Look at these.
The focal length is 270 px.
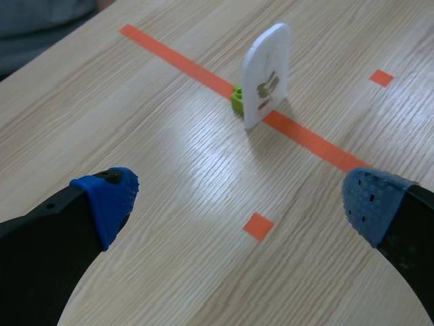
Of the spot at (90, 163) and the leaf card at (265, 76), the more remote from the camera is the spot at (90, 163).
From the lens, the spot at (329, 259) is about 218 millimetres away.
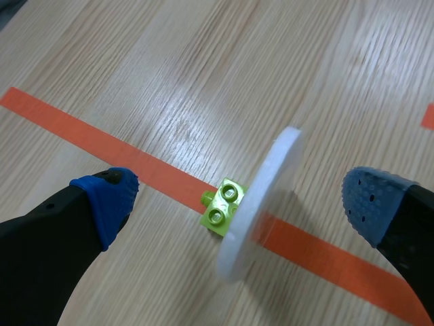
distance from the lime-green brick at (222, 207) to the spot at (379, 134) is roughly 116 millimetres
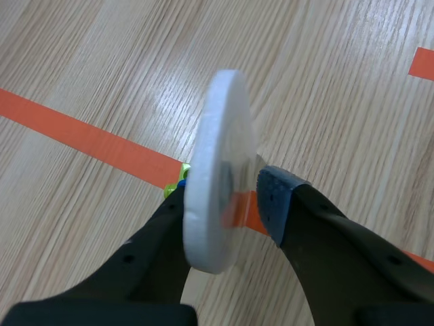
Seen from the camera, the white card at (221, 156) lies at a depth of 86 millimetres.
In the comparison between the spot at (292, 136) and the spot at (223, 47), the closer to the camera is the spot at (292, 136).
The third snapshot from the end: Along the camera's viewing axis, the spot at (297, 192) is 247 millimetres out.
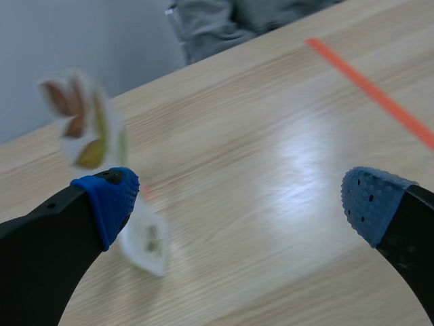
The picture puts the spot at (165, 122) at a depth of 426 millimetres.
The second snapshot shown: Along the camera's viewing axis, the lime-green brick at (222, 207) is 163 millimetres out.
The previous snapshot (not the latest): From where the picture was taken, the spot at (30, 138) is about 205 millimetres away.
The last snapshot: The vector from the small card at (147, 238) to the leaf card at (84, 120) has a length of 132 millimetres.
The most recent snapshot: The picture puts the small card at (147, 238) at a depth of 281 millimetres.
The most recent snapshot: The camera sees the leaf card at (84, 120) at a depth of 234 millimetres.
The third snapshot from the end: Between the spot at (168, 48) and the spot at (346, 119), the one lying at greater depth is the spot at (168, 48).
